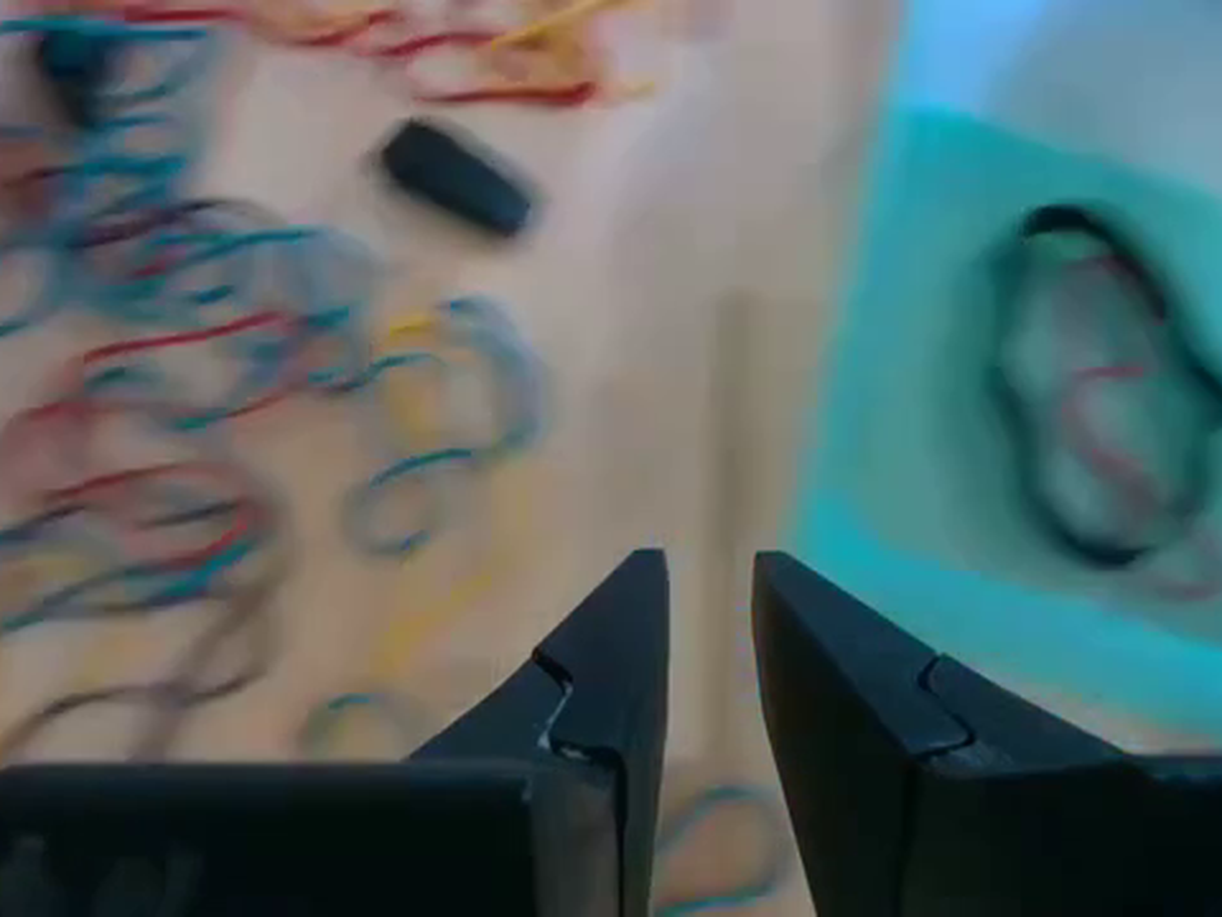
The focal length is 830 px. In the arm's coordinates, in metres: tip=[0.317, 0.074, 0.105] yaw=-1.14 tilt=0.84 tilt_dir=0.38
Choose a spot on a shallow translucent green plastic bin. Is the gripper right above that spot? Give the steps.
Shallow translucent green plastic bin: at (1200, 115)
Going straight down, the gripper lands at: (665, 737)
Error right in the picture ≈ 0.216 m
Error up in the picture ≈ 0.238 m
Picture right, in the arm's axes = (cos(yaw), sin(yaw)) = (cos(-1.14), sin(-1.14)) = (0.418, -0.909)
Picture up, in the arm's axes = (-sin(yaw), cos(yaw)) = (0.909, 0.418)
Move = error right × picture right + error up × picture up = 0.216 × (0.418, -0.909) + 0.238 × (0.909, 0.418) = (0.307, -0.097) m
New position = tip + move = (0.317, 0.074) + (0.307, -0.097) = (0.624, -0.023) m
Length of the move = √(0.307² + (-0.097)²) = 0.322 m
Lined up (within 0.02 m)? 0.322 ≥ 0.02, so no
